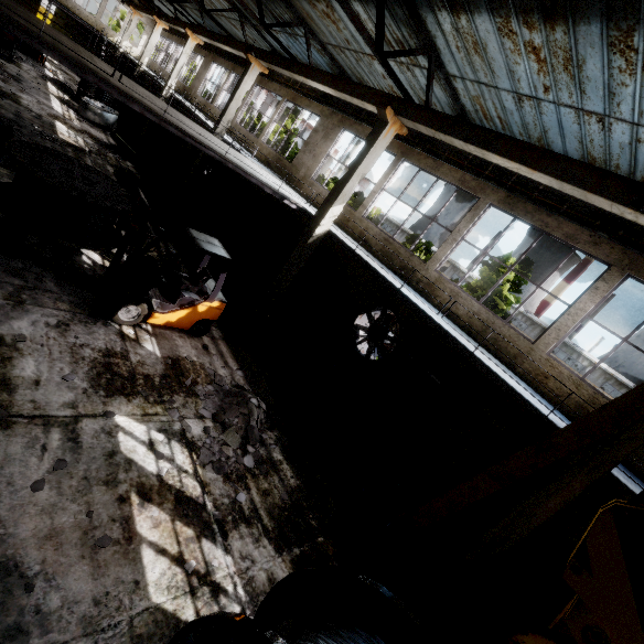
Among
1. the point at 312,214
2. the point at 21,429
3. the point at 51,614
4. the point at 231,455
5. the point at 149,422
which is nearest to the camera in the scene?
the point at 51,614

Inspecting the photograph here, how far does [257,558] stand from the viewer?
5.53 m

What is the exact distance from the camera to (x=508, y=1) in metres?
6.46

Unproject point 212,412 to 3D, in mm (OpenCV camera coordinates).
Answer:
(-2312, 1903, 7411)

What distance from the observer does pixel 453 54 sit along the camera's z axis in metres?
9.02

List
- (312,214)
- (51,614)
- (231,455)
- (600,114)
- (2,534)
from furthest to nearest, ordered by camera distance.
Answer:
(312,214)
(600,114)
(231,455)
(2,534)
(51,614)

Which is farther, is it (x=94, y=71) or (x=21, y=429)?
(x=94, y=71)

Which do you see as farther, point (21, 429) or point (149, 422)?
point (149, 422)

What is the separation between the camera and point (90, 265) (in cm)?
897

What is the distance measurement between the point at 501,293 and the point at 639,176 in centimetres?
1864

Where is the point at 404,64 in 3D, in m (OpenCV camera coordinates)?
(2.65, -8.34, 11.25)

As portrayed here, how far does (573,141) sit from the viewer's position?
8.95 m

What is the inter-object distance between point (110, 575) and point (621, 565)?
5.08 metres

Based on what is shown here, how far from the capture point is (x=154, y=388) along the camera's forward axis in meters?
6.98

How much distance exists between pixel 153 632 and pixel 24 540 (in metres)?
1.79

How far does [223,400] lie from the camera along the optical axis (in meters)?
7.90

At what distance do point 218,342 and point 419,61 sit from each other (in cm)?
1023

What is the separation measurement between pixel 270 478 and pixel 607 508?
6440 mm

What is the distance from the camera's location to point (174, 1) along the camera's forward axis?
69.2 feet

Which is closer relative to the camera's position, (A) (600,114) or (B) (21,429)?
(B) (21,429)

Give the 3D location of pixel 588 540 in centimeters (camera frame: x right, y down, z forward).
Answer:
(101, 83, 139)

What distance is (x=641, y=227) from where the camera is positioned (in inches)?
335

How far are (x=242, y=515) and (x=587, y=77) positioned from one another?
407 inches
